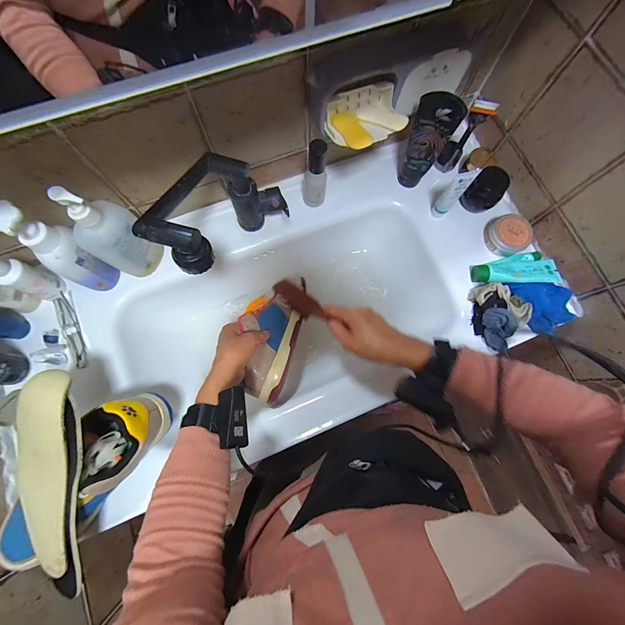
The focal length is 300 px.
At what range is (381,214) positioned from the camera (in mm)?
632

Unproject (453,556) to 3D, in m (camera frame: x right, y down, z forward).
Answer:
(0.101, 0.175, 0.214)

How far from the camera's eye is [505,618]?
0.179 m

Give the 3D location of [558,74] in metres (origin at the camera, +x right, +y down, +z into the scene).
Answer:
(0.377, -0.364, 0.457)

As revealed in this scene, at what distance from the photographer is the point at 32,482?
38.1cm

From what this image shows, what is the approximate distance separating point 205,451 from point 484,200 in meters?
0.625

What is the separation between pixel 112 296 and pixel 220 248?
0.709ft

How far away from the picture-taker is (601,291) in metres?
0.505

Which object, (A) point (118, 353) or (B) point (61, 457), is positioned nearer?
(B) point (61, 457)

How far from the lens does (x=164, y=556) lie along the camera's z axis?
27.4 cm

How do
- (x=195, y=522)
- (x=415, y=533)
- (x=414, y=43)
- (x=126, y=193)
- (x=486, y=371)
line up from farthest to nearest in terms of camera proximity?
(x=126, y=193)
(x=414, y=43)
(x=486, y=371)
(x=195, y=522)
(x=415, y=533)

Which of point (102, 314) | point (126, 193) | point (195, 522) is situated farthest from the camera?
point (102, 314)

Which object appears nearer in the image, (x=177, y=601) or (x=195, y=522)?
(x=177, y=601)

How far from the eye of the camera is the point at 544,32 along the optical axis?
45.0cm

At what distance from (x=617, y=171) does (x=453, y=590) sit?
22.45 inches

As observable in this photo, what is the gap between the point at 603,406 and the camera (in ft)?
0.959

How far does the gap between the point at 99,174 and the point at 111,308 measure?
9.20 inches

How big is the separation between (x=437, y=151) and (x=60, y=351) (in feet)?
2.441

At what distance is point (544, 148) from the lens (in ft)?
1.683

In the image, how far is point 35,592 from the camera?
44.8 cm

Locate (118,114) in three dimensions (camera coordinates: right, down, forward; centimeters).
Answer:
(-24.5, -24.9, 37.7)

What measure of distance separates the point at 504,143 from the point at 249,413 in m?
0.692

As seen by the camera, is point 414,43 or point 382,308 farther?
point 382,308
